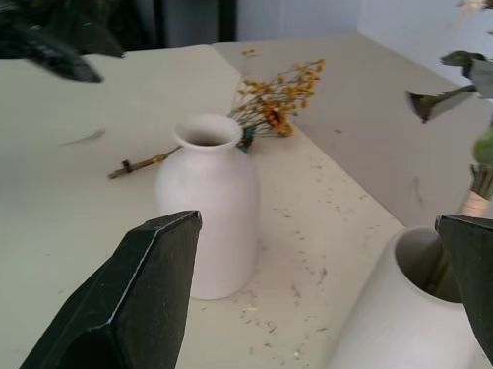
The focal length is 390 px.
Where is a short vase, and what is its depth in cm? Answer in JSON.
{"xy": [208, 201], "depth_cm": 26.2}
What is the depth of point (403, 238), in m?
0.210
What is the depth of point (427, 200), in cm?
47.2
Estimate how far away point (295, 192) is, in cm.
45.4
